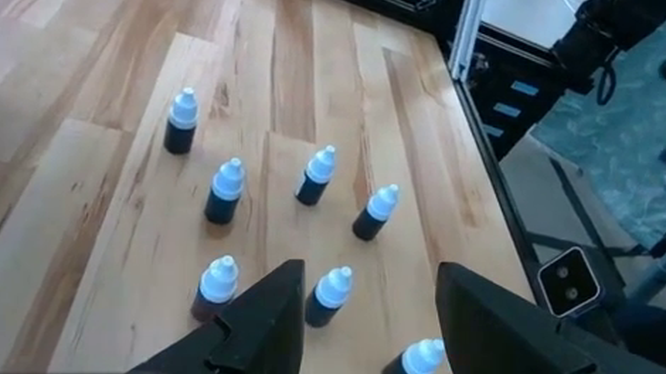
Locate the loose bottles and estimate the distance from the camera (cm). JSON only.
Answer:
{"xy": [329, 295], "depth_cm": 25.4}

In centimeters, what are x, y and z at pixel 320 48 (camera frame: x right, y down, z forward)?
(-1.3, -15.2, 51.3)

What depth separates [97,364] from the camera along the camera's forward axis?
0.217 metres

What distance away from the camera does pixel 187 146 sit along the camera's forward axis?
32.6 centimetres

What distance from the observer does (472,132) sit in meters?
0.519

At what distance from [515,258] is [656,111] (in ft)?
8.444

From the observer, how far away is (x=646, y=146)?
7.984 ft

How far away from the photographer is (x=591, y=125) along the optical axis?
2.733 meters

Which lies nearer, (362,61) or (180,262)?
(180,262)

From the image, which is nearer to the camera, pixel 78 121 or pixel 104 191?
pixel 104 191

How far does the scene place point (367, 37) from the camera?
1.898 feet

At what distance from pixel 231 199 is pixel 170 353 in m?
0.226

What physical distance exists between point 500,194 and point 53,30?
0.416 m

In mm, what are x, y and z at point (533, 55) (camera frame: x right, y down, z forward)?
(319, -208, 730)

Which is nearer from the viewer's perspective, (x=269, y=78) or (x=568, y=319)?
(x=568, y=319)

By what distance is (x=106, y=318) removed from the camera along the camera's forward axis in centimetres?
23.3

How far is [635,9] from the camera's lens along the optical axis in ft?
2.145

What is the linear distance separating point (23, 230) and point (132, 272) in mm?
61
